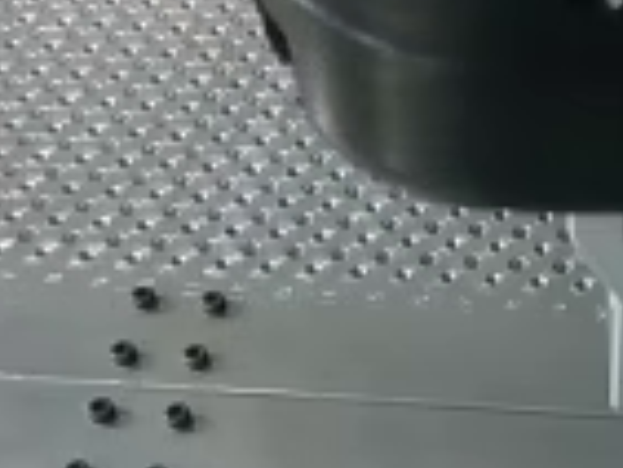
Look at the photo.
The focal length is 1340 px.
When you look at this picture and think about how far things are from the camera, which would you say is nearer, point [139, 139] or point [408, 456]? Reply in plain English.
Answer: Of point [408, 456] and point [139, 139], the one nearer the lens is point [408, 456].
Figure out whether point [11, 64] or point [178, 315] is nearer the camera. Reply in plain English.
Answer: Of point [11, 64] and point [178, 315], the one nearer the lens is point [178, 315].
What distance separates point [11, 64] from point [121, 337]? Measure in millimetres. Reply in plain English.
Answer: Between point [11, 64] and point [121, 337], the distance is 201 millimeters.
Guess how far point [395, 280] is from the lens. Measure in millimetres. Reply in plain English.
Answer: The picture puts point [395, 280] at a depth of 592 millimeters.
